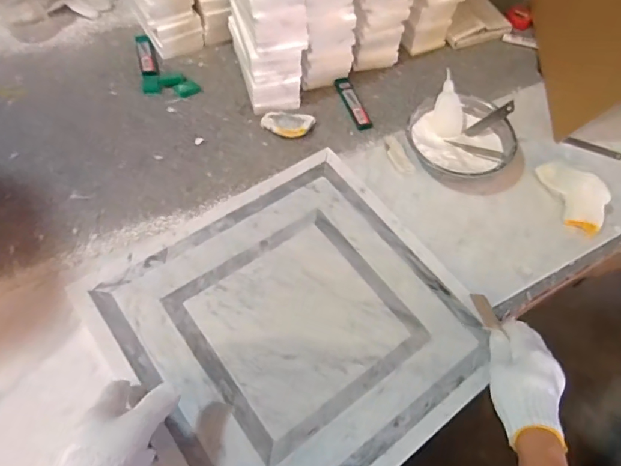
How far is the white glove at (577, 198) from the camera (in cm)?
69.0
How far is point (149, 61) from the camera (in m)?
0.771
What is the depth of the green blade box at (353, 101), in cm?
77.3
